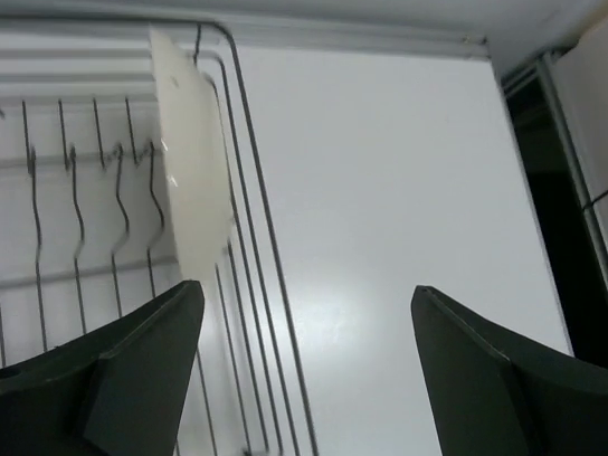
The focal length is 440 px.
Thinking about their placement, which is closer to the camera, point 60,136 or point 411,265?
point 60,136

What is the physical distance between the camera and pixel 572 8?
68.8cm

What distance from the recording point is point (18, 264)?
0.390 metres

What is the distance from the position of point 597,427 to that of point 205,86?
31.1cm

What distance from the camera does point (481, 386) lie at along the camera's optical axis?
8.9 cm

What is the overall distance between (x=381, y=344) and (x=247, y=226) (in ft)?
0.633

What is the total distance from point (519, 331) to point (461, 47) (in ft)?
1.351

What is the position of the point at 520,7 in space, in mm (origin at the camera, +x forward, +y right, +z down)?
(655, 327, -334)

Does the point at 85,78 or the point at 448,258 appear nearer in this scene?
the point at 85,78

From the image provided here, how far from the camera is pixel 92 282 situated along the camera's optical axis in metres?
0.404

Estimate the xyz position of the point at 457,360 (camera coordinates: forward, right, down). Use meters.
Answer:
(0.103, 0.037, 0.032)

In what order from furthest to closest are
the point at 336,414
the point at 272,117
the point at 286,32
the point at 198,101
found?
the point at 286,32, the point at 272,117, the point at 336,414, the point at 198,101

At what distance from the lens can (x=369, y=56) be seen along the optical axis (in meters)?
0.577

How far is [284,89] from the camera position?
1.710 ft

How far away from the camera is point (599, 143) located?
0.713 metres

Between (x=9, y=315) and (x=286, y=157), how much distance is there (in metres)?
0.306

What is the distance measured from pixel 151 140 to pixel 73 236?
0.400ft

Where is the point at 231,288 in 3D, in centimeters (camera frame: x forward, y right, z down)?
(44.2, -7.2, 6.1)

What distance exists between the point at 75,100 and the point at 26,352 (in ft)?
0.800

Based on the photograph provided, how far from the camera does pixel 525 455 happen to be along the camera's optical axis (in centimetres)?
7.1

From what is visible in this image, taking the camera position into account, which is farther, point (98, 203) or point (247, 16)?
point (247, 16)

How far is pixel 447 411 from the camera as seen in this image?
11.1 centimetres

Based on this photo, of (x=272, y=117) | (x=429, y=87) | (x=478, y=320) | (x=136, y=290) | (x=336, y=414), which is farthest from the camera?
(x=429, y=87)
